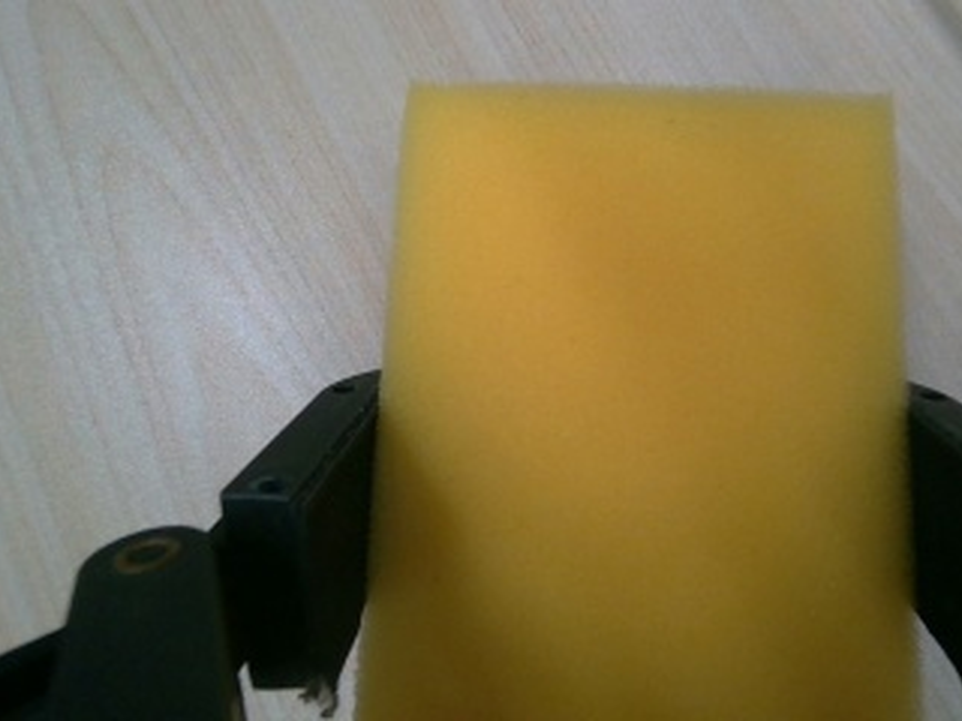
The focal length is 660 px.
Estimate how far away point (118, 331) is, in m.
0.120
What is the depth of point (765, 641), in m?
0.078
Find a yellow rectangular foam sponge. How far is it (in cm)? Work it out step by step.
Position in the image: (638, 533)
Edges: (383, 404), (903, 404)
Size in pixels = 903 - 383 = 520 px
Actual size ≈ 6.6 cm
Depth = focal length × actual size / size in pixels = 660 × 6.6 / 520 = 8.4 cm
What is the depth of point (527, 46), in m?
0.126
